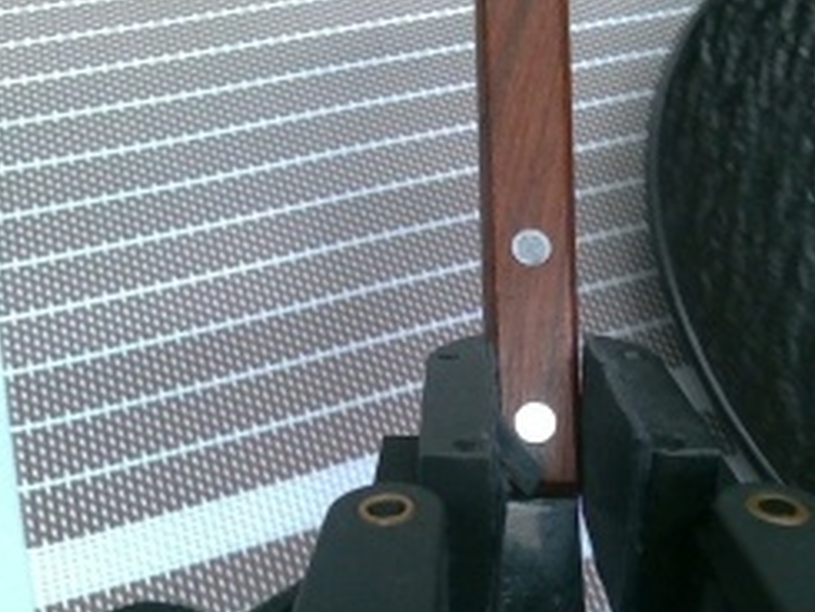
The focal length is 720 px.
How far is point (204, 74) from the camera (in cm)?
18.0
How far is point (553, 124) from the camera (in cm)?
10.0
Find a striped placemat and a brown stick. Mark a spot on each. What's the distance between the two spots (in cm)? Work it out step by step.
Striped placemat: at (224, 131), depth ≈ 17.4 cm
Brown stick: at (543, 360), depth ≈ 9.6 cm
Offset in the image plane ≈ 9.0 cm
Depth offset = 17.4 − 9.6 = 7.8 cm
Distance = √(offset in the image plane² + depth offset²) = √(9.0² + 7.8²) = 11.9 cm
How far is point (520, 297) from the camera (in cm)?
9.6
